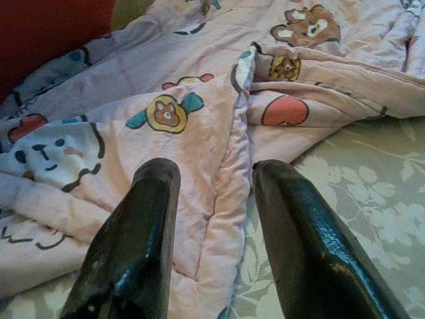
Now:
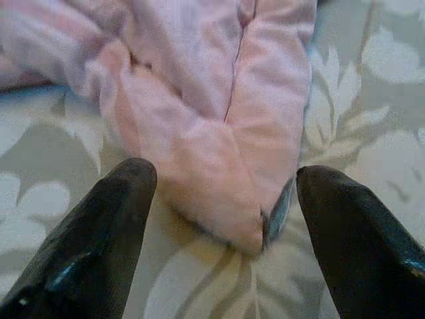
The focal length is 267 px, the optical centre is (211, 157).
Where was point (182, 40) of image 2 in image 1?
[177, 242]
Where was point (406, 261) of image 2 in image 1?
on the gripper
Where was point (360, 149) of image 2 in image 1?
[265, 288]
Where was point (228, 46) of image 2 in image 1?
[198, 240]
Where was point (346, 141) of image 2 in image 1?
[259, 284]
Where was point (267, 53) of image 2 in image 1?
[217, 241]
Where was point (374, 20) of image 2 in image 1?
hidden
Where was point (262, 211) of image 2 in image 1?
out of view
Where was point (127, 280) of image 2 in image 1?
on the gripper
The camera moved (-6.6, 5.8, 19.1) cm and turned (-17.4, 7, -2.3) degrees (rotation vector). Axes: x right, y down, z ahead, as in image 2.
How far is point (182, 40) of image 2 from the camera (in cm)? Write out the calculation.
Match in image 1: (177, 242)
Lens distortion: small
With the camera's turn undone = (177, 242) rotated by (17.4, -7, 2.3) degrees = (144, 157)
Disparity in y = 157 − 40 = 117 px
Pixels from centre = 157 − 157 = 0 px
Depth = (focal length × move down − pixels from centre × move ahead) / disparity = (267 × 5.8 − 0 × 19.1) / 117 = (1548.6 − 0) / 117 = 1548.6 / 117 = 13.2 cm
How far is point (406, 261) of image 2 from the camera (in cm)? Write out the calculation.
Match in image 1: it moves with the camera, so can't triangulate
Estimated depth ≈ 5.5 cm
